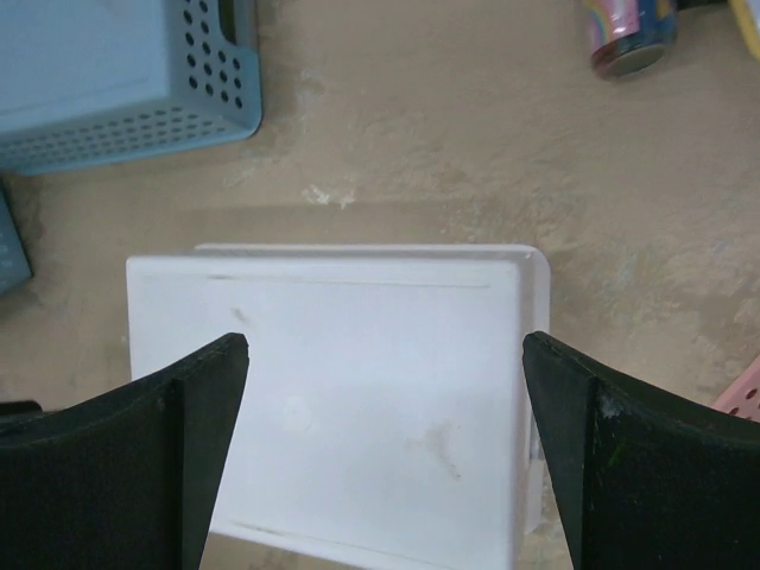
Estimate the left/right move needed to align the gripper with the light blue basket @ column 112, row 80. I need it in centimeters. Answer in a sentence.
The left/right displacement of the light blue basket @ column 112, row 80 relative to the tool tip is 18.5 cm left.
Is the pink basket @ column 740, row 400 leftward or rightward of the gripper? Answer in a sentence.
Measured against the claw, the pink basket @ column 740, row 400 lies right.
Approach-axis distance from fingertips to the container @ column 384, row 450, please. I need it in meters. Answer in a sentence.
Moving straight along its axis, the tool tip reaches the level of the container @ column 384, row 450 after 0.017 m.
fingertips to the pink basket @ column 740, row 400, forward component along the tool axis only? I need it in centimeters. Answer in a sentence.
In the gripper's forward direction, the gap from the tips to the pink basket @ column 740, row 400 measures 4.4 cm.
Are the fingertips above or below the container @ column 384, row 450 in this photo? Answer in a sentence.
The fingertips appear above the container @ column 384, row 450 in the photo.
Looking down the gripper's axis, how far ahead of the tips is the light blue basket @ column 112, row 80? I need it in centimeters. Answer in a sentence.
The remaining forward travel before the fingers are even with the light blue basket @ column 112, row 80 is 22.5 cm.
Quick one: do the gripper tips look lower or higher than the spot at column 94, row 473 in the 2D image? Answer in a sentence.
In the 2D image, the gripper tips appear higher than the spot at column 94, row 473.
